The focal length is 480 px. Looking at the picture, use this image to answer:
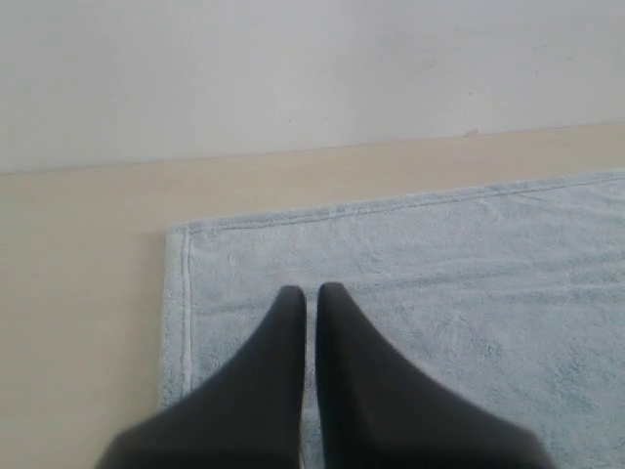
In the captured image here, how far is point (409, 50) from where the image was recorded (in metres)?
0.626

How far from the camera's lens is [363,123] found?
2.206 ft

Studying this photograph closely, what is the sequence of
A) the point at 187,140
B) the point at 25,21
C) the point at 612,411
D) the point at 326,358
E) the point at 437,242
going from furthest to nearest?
the point at 187,140 → the point at 25,21 → the point at 437,242 → the point at 612,411 → the point at 326,358

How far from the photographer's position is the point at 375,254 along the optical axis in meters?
0.459

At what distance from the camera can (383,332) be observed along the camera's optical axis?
1.226ft

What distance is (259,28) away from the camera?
0.585 meters

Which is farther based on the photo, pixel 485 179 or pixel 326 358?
pixel 485 179

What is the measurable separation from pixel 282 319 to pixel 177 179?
21.57 inches

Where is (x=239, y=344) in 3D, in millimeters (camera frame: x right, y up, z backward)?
(-54, -100, -368)

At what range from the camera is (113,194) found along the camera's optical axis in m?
0.584

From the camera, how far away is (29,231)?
0.519 meters

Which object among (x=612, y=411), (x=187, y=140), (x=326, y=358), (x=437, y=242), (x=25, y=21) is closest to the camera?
(x=326, y=358)

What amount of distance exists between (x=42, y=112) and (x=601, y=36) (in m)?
0.736

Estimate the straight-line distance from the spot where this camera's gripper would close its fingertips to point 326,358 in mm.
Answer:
25

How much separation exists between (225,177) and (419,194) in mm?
244

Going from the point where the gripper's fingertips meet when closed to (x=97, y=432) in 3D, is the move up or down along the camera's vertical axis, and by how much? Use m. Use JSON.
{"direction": "down", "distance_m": 0.110}

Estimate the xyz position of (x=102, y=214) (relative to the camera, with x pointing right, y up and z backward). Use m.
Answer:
(-0.234, -0.002, -0.544)

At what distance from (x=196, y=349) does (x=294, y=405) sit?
1.045ft

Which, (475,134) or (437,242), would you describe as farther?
(475,134)

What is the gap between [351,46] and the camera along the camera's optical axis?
612mm

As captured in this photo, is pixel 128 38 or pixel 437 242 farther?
pixel 128 38

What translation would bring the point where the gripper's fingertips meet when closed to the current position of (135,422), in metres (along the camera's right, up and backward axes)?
(-0.117, -0.106, -0.199)

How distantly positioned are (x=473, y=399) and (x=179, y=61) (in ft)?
1.611

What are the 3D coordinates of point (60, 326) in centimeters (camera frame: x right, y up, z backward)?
(-20.4, -9.3, -39.6)

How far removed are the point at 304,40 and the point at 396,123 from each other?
0.579 feet

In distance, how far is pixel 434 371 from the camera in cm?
34.1

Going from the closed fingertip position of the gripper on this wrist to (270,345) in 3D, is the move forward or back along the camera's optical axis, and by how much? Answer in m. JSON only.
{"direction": "back", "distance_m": 0.035}
